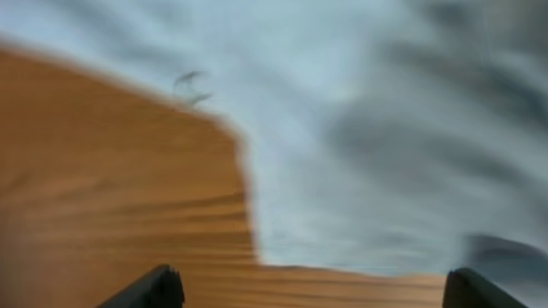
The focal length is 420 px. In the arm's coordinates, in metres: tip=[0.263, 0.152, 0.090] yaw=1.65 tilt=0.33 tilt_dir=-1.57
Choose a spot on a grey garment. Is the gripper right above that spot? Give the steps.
Grey garment: pixel (411, 177)
Where the gripper would land: (387, 130)
Error right in the picture ~ 0.012 m
Error up in the picture ~ -0.021 m
Picture right, in the arm's axes = (cos(yaw), sin(yaw)) = (cos(1.65), sin(1.65)) = (-0.079, 0.997)
Picture up, in the arm's axes = (-sin(yaw), cos(yaw)) = (-0.997, -0.079)
Move = error right * picture right + error up * picture up = 0.012 * (-0.079, 0.997) + (-0.021) * (-0.997, -0.079) = (0.020, 0.014) m
Target = tip + move = (0.263, 0.152) + (0.020, 0.014) = (0.283, 0.166) m
Length of the move = sqrt(0.020**2 + 0.014**2) = 0.024 m
Lined up (within 0.02 m)? 0.024 >= 0.02, so no
